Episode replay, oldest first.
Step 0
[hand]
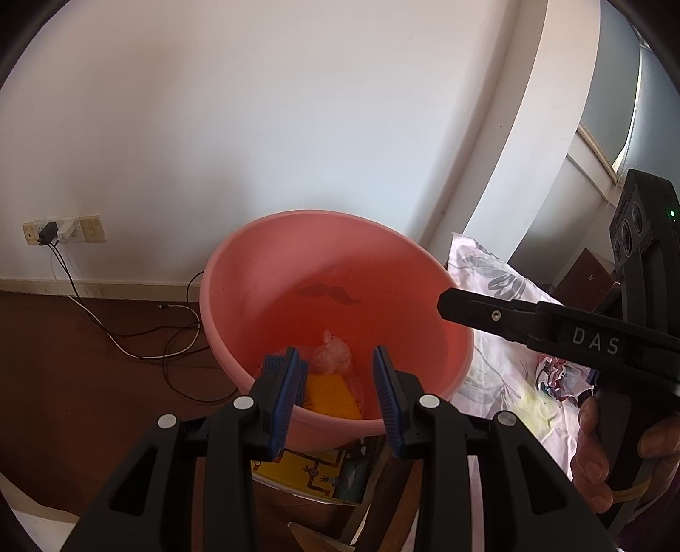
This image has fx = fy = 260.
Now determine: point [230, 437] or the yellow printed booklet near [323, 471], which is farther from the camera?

the yellow printed booklet near [323, 471]

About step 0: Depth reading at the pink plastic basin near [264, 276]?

0.276 m

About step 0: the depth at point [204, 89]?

0.364 m

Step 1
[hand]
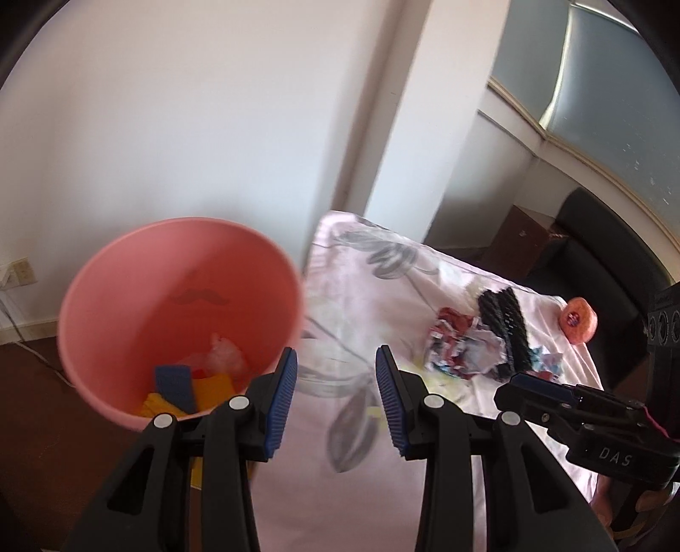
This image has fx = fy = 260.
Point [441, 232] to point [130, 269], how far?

1.329 m

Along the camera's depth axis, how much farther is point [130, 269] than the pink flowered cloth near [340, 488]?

0.087 m

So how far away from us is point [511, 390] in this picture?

0.125 m

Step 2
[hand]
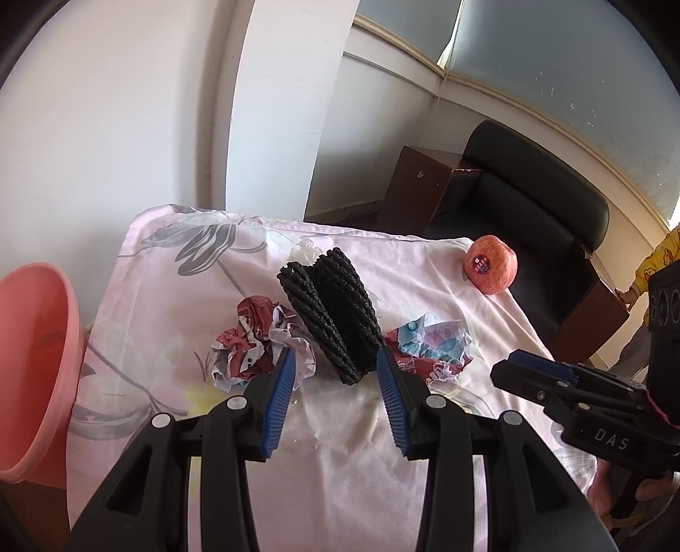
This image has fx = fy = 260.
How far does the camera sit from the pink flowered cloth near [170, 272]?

0.224 m

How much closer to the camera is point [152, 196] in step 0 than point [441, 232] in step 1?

0.776 m

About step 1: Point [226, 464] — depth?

0.051 m

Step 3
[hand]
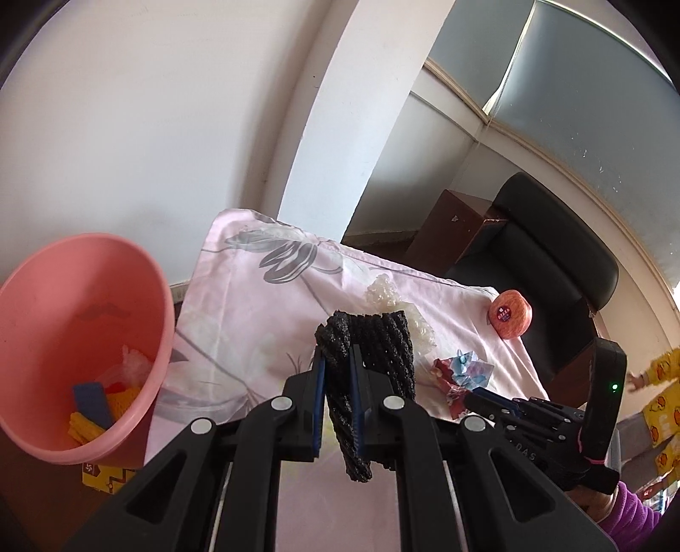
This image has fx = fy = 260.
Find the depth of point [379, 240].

1.461 m

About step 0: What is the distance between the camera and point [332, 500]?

0.264 m

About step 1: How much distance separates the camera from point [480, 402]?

0.209 m

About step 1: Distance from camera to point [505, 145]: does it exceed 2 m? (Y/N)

N

